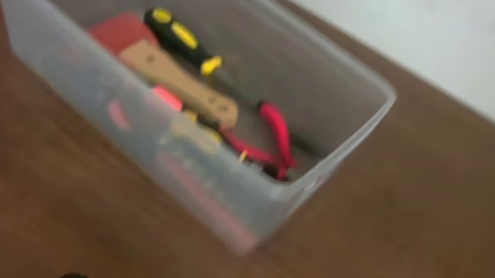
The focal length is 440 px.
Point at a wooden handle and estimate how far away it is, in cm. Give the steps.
Position in the image: (143, 56)
Edge pixels: (128, 46), (237, 119)
Apparent size = √((237 − 128)² + (119 − 46)²) = 131 px
Real size ≈ 13.2 cm
Distance from the camera = focal length × real size / apparent size = 440 × 13.2 / 131 = 44.3 cm
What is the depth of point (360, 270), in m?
0.38
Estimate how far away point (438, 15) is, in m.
0.60
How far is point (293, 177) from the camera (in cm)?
42.1
